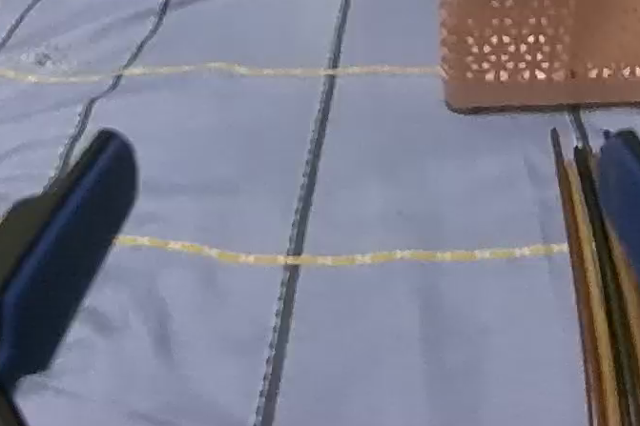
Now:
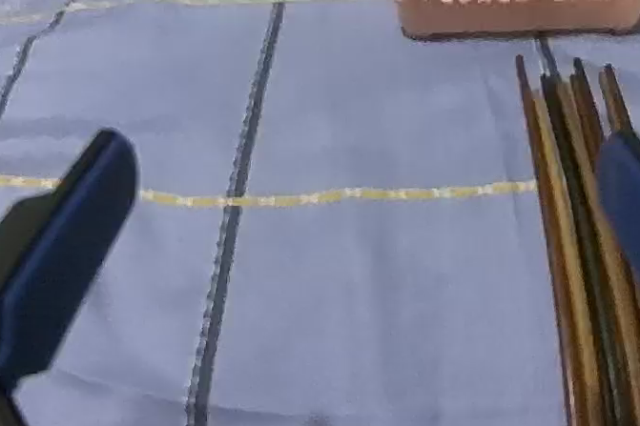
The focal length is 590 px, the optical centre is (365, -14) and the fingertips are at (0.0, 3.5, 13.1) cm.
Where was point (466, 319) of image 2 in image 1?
[505, 366]
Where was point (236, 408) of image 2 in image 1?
out of view
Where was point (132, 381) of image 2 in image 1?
[199, 419]
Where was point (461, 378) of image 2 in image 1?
[499, 417]
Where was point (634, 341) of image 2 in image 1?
out of view
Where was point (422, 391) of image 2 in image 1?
out of view
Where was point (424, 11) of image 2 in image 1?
[468, 87]
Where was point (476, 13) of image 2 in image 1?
[515, 89]
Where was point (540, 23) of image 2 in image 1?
[574, 98]
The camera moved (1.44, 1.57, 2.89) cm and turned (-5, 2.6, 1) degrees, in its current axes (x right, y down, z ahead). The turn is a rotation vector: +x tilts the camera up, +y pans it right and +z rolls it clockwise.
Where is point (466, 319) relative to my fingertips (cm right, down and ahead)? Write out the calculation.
Match in image 1: (505, 366)
Lens distortion: too large to triangulate
Depth by eye ≈ 21.0 cm
Right of the camera ≈ 4.1 cm
Down from the camera ≈ 13.6 cm
Offset = (right, down, depth) − fingertips = (4.1, 13.6, 21.0) − (0.0, 3.5, 13.1) = (4.1, 10.1, 7.9) cm
Between the fingers? no
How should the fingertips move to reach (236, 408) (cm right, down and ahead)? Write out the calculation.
Match in image 1: out of view, so can't triangulate
Depth by eye ≈ 18.0 cm
Right of the camera ≈ -5.0 cm
Down from the camera ≈ 16.3 cm
Offset = (right, down, depth) − fingertips = (-5.0, 16.3, 18.0) − (0.0, 3.5, 13.1) = (-5.0, 12.8, 4.9) cm
Between the fingers? no
